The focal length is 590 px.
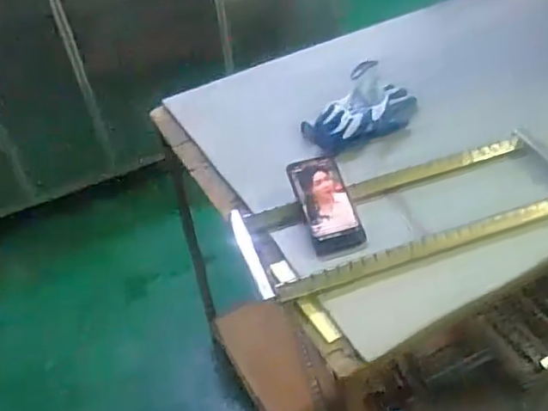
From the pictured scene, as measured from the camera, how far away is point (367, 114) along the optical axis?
1013 millimetres

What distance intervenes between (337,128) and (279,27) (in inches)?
66.31

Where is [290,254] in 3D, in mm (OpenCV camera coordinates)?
(25, 74, 881)

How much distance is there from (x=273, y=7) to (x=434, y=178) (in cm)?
177.7

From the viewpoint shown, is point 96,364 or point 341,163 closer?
point 341,163

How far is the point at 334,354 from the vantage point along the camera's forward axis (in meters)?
0.756

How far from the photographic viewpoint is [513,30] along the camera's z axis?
1.383 m

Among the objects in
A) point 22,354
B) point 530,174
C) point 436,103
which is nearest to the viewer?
point 530,174

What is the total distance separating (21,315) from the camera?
68.28 inches

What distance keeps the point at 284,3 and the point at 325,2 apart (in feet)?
0.591

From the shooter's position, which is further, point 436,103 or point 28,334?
point 28,334

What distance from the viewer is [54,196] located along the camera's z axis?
179.1 centimetres

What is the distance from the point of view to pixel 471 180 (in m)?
1.045

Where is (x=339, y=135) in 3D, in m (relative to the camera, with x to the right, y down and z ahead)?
(0.113, -0.120, 1.007)

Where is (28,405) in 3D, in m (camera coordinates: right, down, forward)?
(-0.656, 0.534, 1.573)

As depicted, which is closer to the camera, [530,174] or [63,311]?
[530,174]

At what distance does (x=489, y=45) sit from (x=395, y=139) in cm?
59.5

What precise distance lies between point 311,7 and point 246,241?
186.3 cm

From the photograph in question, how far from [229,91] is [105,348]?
0.907m

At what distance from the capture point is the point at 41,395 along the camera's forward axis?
1.602 metres

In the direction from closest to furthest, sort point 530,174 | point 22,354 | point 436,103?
point 530,174 → point 436,103 → point 22,354

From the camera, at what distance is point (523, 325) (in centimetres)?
149.9

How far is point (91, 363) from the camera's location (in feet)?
5.509
